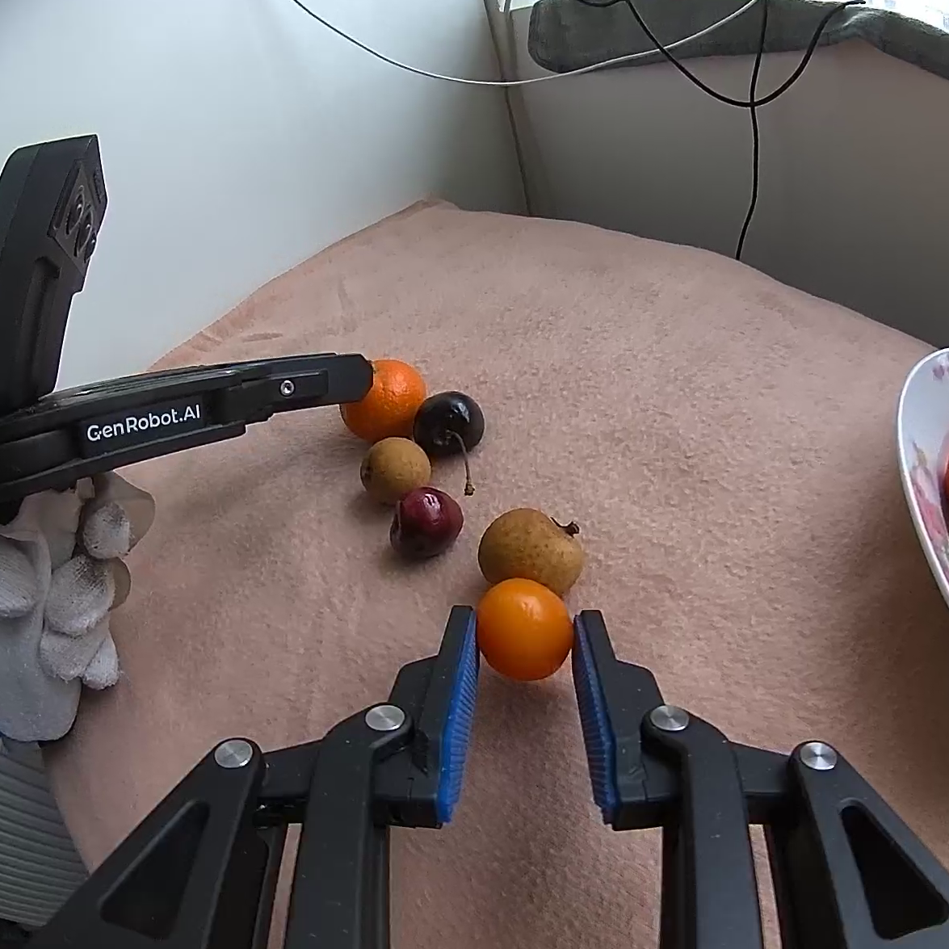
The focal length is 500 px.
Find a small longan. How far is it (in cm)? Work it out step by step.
Pixel: (395, 470)
Opposite edges: (364, 487), (422, 450)
Size in pixels = sqrt((422 - 364)**2 + (487 - 450)**2) = 69 px
Real size ~ 2.6 cm
Depth = focal length * real size / size in pixels = 500 * 2.6 / 69 = 18.8 cm
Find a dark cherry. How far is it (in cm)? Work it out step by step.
Pixel: (447, 422)
Opposite edges: (412, 432), (484, 418)
Size in pixels = sqrt((484 - 412)**2 + (432 - 418)**2) = 73 px
Real size ~ 2.9 cm
Depth = focal length * real size / size in pixels = 500 * 2.9 / 73 = 19.9 cm
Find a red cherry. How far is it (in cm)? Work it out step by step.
Pixel: (427, 520)
Opposite edges: (407, 560), (442, 491)
Size in pixels = sqrt((442 - 407)**2 + (560 - 491)**2) = 77 px
Real size ~ 2.6 cm
Depth = focal length * real size / size in pixels = 500 * 2.6 / 77 = 16.9 cm
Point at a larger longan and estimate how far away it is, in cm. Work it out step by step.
Pixel: (530, 551)
Opposite edges: (479, 540), (586, 560)
Size in pixels = sqrt((586 - 479)**2 + (560 - 540)**2) = 109 px
Real size ~ 3.2 cm
Depth = focal length * real size / size in pixels = 500 * 3.2 / 109 = 14.7 cm
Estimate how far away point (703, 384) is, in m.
0.20
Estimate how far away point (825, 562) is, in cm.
14.0
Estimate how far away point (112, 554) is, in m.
0.13
